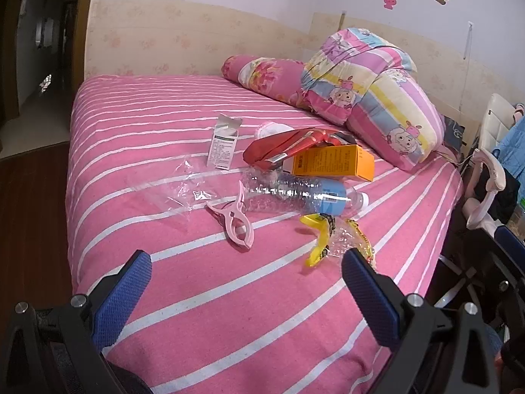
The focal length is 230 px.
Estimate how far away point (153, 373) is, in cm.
14.0
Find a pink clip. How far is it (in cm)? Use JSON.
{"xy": [235, 219], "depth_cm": 29.1}
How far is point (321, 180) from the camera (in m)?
0.34
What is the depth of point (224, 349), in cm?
17.3
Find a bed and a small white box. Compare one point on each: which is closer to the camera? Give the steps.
Bed: pixel (172, 121), depth ≈ 58.0 cm
Small white box: pixel (223, 147), depth ≈ 39.8 cm
Compare the depths: 39.8 < 58.0
Closer: small white box
